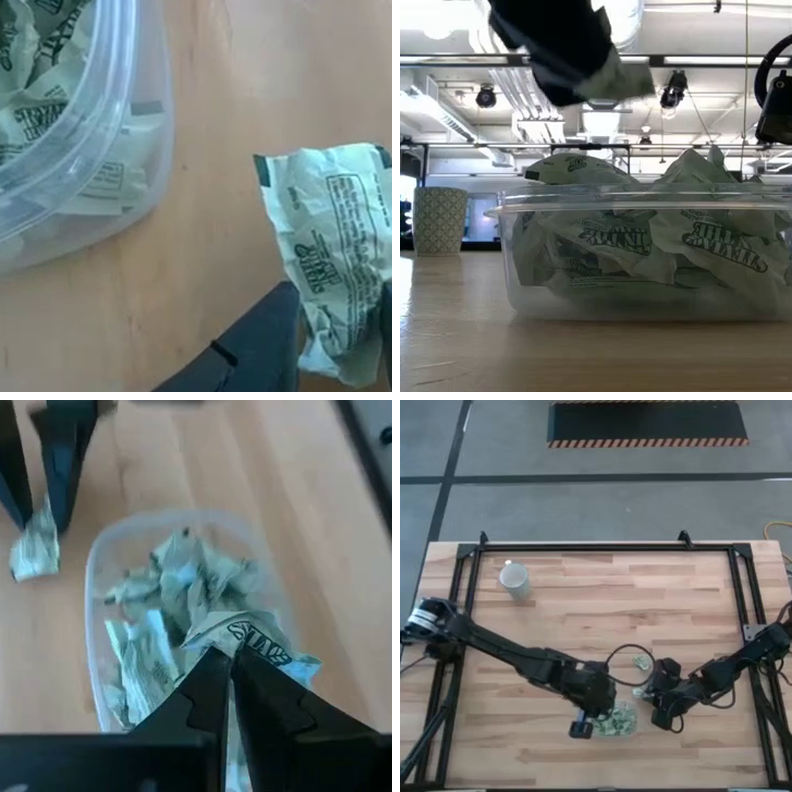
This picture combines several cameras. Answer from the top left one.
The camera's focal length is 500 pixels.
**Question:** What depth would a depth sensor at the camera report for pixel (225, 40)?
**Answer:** about 145 millimetres

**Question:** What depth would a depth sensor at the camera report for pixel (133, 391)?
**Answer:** about 117 millimetres

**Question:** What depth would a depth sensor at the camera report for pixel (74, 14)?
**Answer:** about 138 millimetres

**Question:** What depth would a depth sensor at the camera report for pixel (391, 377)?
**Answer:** about 92 millimetres

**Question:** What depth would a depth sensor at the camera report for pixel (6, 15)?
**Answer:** about 128 millimetres

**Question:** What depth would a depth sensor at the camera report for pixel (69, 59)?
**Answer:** about 135 millimetres

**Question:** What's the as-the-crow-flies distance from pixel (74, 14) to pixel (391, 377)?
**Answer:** about 115 millimetres

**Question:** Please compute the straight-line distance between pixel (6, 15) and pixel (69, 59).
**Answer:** about 15 millimetres

